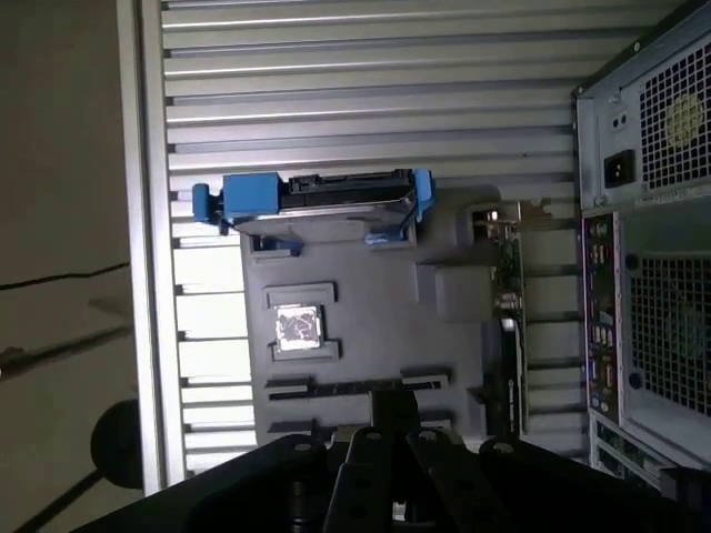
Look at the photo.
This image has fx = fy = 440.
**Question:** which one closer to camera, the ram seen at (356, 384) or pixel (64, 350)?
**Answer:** Closer: the ram seen at (356, 384)

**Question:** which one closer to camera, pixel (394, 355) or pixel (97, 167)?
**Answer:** Closer: pixel (394, 355)

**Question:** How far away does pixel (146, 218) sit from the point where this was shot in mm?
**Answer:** 369mm.

